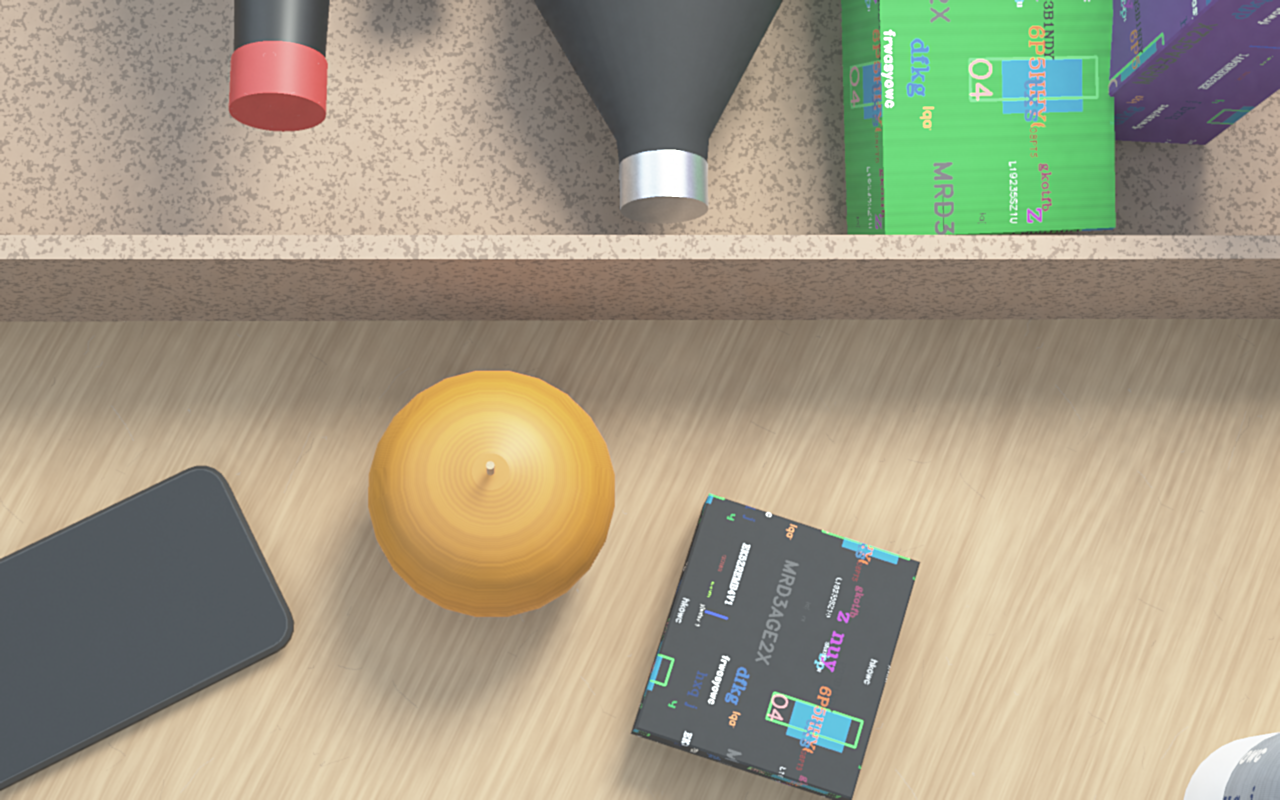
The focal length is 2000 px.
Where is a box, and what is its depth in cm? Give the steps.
Pixel: (776, 648)
Edge pixels: (740, 769), (816, 528)
Span in the image = √((816 − 740)² + (769 − 528)²) = 253 px
Actual span ≈ 8.5 cm
Depth = focal length × actual span ÷ span in the image = 2000 × 8.5 ÷ 253 = 67.2 cm
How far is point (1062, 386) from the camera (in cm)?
72.1
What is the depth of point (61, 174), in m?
0.713
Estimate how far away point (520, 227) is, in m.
0.719
